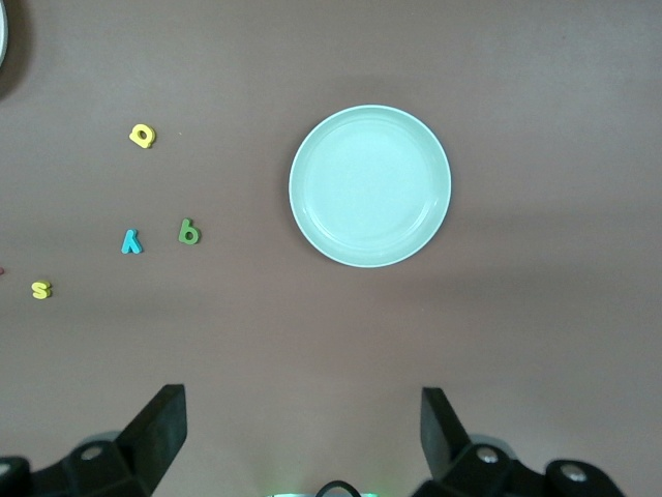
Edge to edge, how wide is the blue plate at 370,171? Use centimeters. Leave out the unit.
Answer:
19.7
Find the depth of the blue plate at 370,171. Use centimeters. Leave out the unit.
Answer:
50.5
